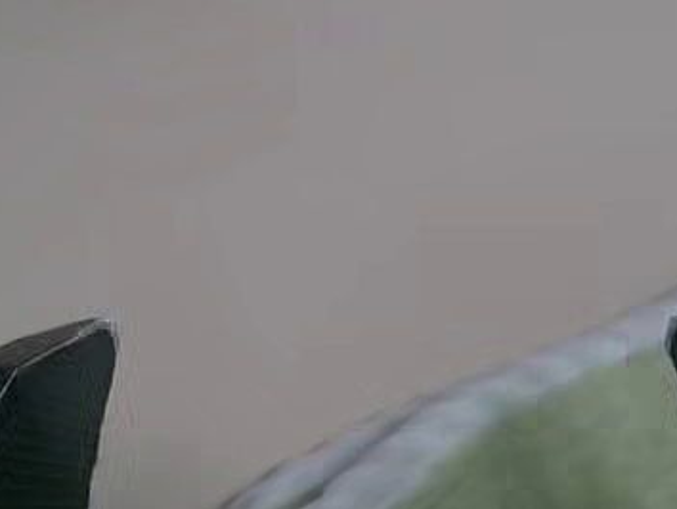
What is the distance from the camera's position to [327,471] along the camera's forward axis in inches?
5.10

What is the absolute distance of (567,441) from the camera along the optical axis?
0.130 metres

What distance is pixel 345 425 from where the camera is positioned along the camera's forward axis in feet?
0.450

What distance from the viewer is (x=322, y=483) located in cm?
12.8

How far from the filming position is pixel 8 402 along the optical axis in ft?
0.233

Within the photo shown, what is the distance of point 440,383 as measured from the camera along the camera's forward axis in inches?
5.68

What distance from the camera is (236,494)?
0.126m
